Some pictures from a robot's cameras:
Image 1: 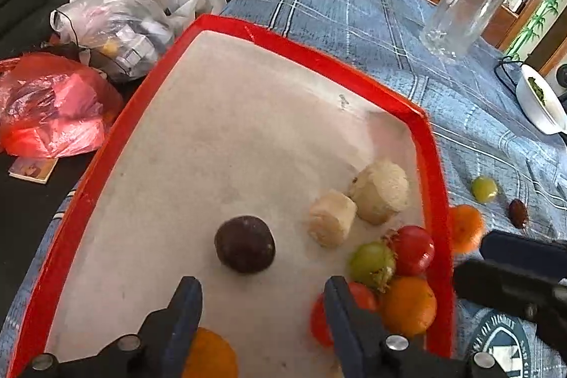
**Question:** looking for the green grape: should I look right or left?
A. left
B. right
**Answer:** B.

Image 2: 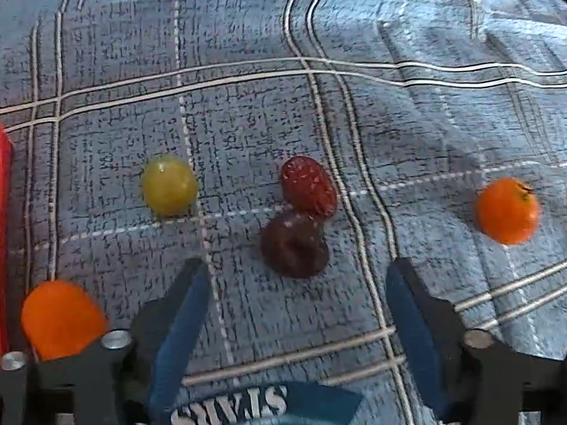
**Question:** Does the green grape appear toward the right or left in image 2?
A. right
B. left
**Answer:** B.

